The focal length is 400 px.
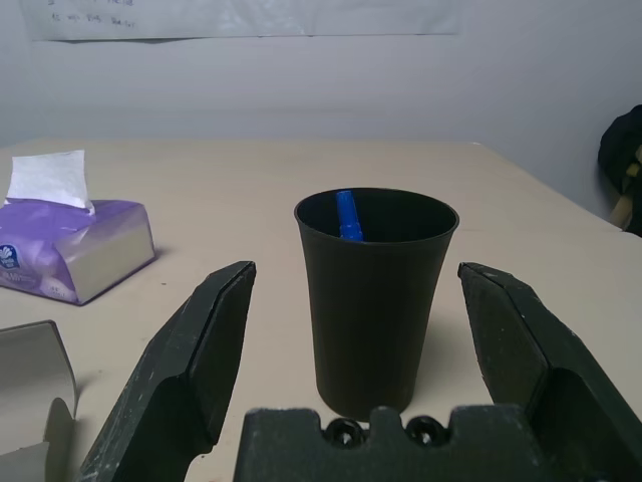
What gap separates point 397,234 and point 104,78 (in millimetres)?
1506

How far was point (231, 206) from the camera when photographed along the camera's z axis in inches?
21.94

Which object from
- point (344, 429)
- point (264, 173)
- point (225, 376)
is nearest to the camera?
point (344, 429)

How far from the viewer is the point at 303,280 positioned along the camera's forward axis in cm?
36.5

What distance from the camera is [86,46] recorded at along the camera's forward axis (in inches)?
53.00

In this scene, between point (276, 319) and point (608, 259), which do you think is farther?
point (608, 259)

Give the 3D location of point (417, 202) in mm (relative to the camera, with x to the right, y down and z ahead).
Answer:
(57, -21, 225)

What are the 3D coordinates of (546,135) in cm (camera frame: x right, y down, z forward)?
(79.1, -35.9, 135.6)

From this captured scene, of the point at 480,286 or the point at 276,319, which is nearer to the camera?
the point at 480,286

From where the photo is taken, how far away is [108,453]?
63mm

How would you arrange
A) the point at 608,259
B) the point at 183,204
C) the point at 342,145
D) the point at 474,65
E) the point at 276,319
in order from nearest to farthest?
the point at 276,319
the point at 608,259
the point at 183,204
the point at 342,145
the point at 474,65

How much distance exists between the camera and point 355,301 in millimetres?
184

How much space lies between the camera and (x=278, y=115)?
4.551 ft

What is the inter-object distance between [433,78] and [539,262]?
1.071 meters

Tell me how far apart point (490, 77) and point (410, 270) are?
134.5cm

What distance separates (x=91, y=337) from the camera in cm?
28.6

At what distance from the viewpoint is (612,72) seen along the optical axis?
1.261 meters

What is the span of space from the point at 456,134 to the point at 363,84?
36.7 cm

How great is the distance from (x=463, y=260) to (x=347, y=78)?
1.075 m

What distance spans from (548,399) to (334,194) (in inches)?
6.63

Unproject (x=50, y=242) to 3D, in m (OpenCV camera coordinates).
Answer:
(-0.213, 0.003, 0.314)

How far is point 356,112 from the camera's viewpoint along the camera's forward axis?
53.70 inches

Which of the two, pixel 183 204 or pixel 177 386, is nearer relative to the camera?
pixel 177 386
